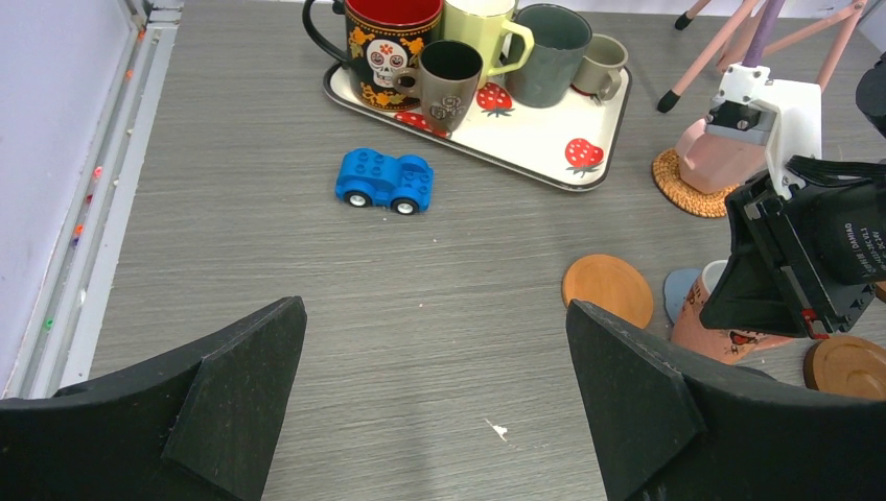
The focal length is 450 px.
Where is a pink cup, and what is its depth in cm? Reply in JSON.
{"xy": [724, 344], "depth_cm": 36.1}
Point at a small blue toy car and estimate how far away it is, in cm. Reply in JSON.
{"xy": [386, 182], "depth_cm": 44.3}
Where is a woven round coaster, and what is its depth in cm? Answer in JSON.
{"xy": [705, 206], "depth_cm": 51.5}
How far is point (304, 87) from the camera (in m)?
0.548
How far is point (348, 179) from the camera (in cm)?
44.4
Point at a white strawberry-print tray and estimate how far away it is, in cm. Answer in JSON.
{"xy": [552, 143], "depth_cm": 54.3}
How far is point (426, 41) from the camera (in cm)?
47.4
